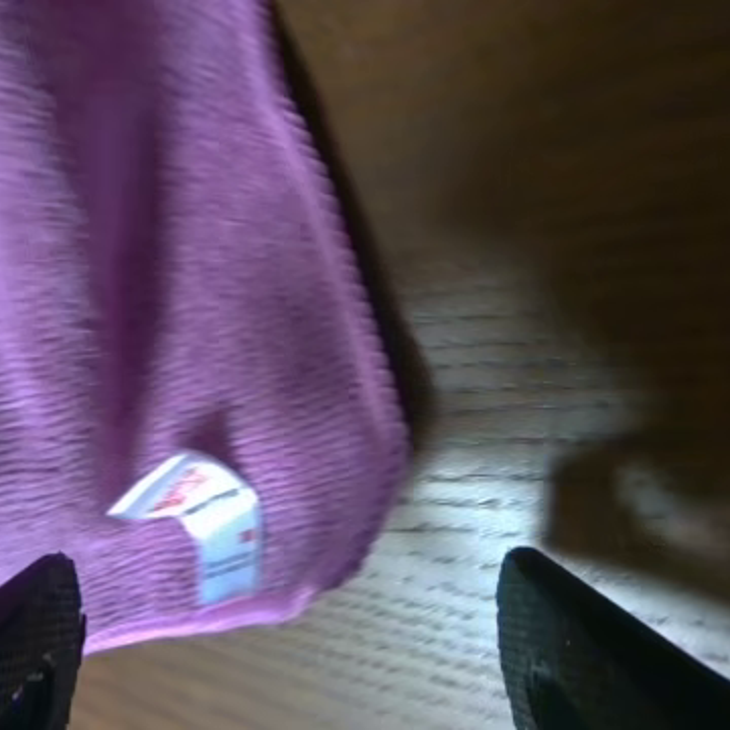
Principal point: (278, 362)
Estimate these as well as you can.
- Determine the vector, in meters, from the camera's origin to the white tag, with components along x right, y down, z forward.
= (-0.017, 0.025, 0.131)
